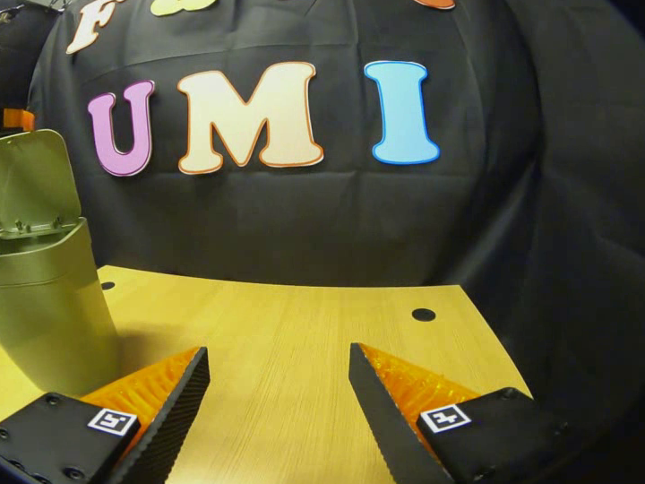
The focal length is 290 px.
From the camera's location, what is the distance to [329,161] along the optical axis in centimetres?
65.9

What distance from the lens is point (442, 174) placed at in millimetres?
655

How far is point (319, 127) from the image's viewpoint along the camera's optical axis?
0.631 meters

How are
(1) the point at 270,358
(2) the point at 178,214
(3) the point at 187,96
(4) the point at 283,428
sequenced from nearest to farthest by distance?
(4) the point at 283,428, (1) the point at 270,358, (3) the point at 187,96, (2) the point at 178,214

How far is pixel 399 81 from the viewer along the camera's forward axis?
1.897ft

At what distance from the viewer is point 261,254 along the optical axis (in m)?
0.753

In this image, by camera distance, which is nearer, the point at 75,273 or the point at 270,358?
the point at 75,273

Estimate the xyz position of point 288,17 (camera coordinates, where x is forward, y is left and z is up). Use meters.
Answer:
(0.531, 0.061, 0.669)

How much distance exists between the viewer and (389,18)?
52.8 centimetres

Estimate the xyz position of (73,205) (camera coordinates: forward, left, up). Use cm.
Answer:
(35.2, 42.8, 6.3)

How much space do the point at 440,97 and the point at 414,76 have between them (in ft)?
0.285

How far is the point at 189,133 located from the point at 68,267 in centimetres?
52.0

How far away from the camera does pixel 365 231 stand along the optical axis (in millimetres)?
719

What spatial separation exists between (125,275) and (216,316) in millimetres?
406

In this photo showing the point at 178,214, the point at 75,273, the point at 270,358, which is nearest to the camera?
the point at 75,273

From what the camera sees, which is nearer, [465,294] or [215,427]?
[215,427]

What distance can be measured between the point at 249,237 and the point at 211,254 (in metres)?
0.131

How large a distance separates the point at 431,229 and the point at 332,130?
37.7 centimetres

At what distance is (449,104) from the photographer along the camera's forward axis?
0.595 metres

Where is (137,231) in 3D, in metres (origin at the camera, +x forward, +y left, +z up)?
(0.735, 0.556, 0.027)

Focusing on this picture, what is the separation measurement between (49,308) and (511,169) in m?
1.024

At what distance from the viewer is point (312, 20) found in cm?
53.5

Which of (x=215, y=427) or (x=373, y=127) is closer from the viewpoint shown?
(x=215, y=427)
